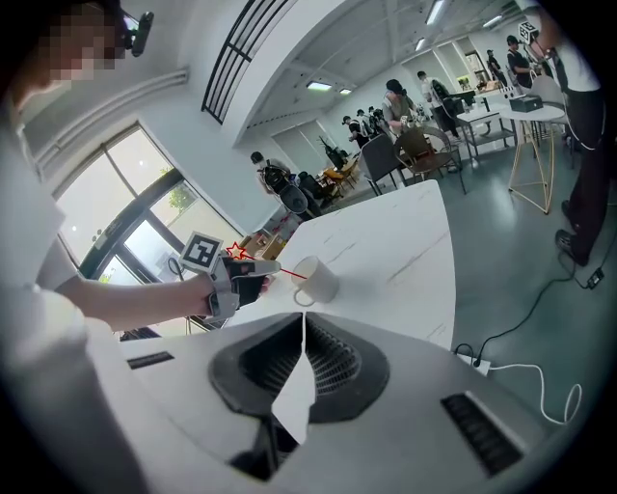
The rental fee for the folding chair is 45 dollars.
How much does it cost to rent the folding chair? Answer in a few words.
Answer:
45 dollars
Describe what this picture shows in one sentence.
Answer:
A fisheye view of a busy indoor room shows a person with a marker-tagged device on their hand reaching toward a light-colored mug on a white table, with other people and chairs in the background.
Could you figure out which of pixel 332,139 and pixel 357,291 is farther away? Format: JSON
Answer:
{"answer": "pixel 332,139"}
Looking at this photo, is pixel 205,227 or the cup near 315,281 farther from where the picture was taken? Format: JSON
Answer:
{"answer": "pixel 205,227"}
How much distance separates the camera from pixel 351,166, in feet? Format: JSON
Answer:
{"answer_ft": 12.3}
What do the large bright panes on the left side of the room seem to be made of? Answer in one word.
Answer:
Glass
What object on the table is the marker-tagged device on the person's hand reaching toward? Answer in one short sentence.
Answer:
It is reaching toward a light-colored mug.
